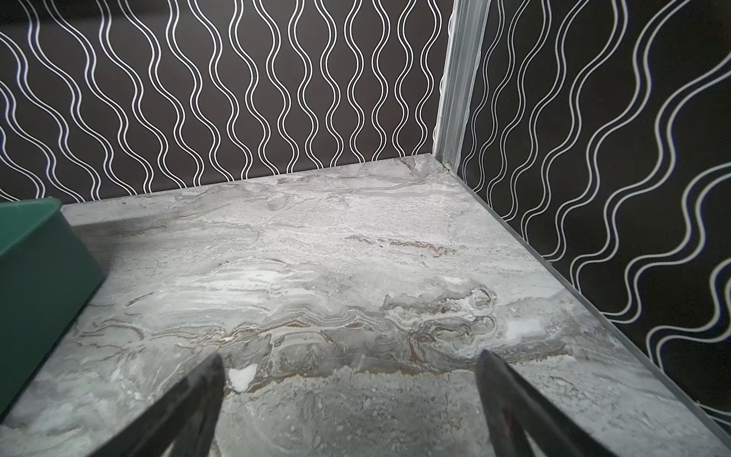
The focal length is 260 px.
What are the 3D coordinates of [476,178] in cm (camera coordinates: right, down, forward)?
(21.4, -7.0, 44.3)

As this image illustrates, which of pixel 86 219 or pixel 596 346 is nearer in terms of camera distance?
pixel 596 346

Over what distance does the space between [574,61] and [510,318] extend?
0.823 ft

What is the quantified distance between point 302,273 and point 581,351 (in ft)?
0.80

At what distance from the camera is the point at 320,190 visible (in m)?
0.39

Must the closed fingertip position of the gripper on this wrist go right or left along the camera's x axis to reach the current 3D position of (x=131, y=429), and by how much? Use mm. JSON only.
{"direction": "left", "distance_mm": 53}

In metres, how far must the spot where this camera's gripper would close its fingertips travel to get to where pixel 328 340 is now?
0.12

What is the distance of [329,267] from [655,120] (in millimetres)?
299

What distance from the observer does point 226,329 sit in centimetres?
22.3

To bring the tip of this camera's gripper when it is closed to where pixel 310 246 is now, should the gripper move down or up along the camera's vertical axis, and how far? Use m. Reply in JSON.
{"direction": "up", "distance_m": 0.024}

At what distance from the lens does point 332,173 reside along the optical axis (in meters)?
0.43

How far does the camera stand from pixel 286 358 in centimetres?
20.1

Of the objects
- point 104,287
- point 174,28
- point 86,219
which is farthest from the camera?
point 86,219

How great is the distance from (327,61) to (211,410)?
42.5 cm

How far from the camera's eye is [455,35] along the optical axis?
40.6 cm

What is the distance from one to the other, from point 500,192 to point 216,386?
41.8 cm

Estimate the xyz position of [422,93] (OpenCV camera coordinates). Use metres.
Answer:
(0.123, -0.212, 0.451)

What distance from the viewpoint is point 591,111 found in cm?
24.9

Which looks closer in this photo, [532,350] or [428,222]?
[532,350]

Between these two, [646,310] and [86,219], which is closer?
[646,310]

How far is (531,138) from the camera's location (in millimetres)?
322

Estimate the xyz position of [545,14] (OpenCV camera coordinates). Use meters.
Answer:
(0.215, -0.217, 0.286)

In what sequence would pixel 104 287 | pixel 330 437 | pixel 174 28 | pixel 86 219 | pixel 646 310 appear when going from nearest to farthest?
pixel 330 437 < pixel 646 310 < pixel 104 287 < pixel 174 28 < pixel 86 219

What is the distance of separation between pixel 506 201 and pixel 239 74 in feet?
1.42

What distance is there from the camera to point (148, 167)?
16.54 inches

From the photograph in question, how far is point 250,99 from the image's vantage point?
0.40m

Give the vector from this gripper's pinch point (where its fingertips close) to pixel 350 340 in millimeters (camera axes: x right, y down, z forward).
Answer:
(-1, 40, 116)
